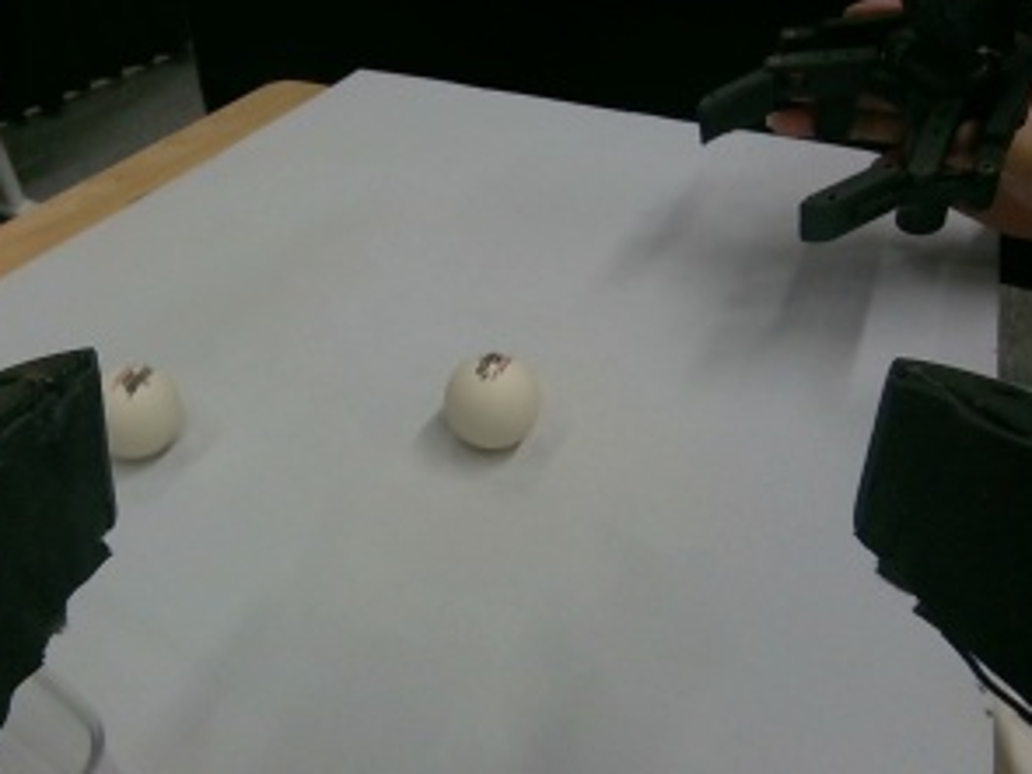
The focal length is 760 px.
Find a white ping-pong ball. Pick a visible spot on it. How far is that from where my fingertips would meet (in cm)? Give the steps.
Where the fingertips would meet: at (477, 404), depth ~ 11.4 cm
White ping-pong ball: at (491, 397), depth ~ 30.4 cm
Forward = object depth - fingertip depth = 30.4 - 11.4 = 19.0 cm
Right of the fingertips ~ 2.2 cm
Down from the fingertips ~ 1.0 cm
Straight-line distance = sqrt(forward**2 + right**2 + down**2) = sqrt(19.0**2 + 2.2**2 + 1.0**2) = 19.2 cm
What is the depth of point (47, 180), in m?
1.968
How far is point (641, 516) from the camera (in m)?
0.297
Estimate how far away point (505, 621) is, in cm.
26.4
